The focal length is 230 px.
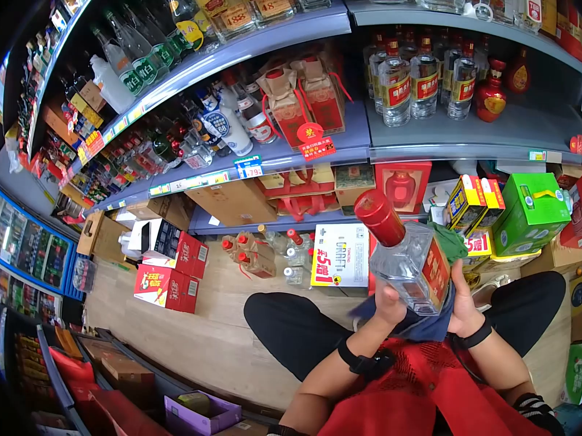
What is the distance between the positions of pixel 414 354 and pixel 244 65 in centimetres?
80.0

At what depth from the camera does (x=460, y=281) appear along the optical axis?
0.25m

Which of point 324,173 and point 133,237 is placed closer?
point 324,173

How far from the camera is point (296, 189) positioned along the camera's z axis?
0.80 m

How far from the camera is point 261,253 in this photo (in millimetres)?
958

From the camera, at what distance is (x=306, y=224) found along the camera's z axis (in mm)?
863

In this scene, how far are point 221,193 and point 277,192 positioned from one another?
0.676 feet

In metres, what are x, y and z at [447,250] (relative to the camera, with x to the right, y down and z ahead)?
(0.438, 0.092, 0.517)

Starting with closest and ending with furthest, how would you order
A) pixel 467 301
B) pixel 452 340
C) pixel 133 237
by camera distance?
pixel 467 301
pixel 452 340
pixel 133 237

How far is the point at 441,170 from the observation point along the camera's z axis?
0.75 metres

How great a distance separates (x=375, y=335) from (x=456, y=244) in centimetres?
42.7

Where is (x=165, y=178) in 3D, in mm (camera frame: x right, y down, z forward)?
(-520, -161, 815)

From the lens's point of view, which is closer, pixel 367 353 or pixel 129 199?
pixel 367 353

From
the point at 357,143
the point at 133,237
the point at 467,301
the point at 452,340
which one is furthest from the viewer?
the point at 133,237

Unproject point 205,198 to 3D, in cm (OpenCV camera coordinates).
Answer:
(-32.3, -7.2, 80.3)

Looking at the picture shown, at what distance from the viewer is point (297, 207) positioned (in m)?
0.88

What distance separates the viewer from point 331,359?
0.32 meters

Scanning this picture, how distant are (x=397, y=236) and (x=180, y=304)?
1.14m

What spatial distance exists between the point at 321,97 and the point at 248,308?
0.58 meters

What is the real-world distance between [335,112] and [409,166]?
0.798ft

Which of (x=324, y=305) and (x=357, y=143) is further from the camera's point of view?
(x=324, y=305)

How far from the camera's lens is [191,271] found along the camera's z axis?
109.5cm

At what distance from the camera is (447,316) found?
0.850ft
